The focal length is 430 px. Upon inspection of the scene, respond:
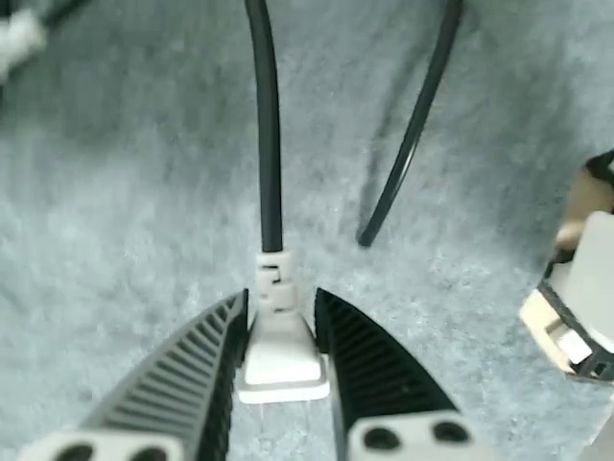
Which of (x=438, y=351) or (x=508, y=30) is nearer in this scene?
(x=508, y=30)

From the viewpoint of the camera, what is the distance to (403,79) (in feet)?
0.519

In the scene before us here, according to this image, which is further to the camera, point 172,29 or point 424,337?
point 424,337

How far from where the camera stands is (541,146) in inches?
6.95

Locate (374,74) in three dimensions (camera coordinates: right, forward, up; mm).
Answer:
(25, 156, 57)

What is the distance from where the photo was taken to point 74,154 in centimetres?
15.4

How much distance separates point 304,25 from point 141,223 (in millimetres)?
94

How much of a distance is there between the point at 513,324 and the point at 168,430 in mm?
190

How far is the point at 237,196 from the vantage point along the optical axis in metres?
0.167

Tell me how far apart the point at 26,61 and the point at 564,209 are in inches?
8.54

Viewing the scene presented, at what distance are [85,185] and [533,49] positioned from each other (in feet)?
0.564

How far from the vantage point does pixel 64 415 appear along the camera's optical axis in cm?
20.4

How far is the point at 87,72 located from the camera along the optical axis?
0.144m

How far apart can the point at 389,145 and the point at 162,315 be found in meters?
0.118

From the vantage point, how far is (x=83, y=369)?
19.4 centimetres

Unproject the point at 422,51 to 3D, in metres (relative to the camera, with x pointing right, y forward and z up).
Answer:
(0.042, 0.156, 0.065)

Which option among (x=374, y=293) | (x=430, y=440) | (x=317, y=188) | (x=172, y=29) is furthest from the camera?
(x=374, y=293)

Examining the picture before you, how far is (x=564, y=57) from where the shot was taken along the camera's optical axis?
0.162 m

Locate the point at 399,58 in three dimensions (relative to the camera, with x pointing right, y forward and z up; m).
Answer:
(0.034, 0.155, 0.062)

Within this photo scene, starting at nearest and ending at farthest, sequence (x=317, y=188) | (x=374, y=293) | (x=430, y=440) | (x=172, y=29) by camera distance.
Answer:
(x=430, y=440) < (x=172, y=29) < (x=317, y=188) < (x=374, y=293)

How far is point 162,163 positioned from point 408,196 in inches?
3.86

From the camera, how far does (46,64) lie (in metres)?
0.143

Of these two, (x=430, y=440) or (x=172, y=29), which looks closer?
(x=430, y=440)
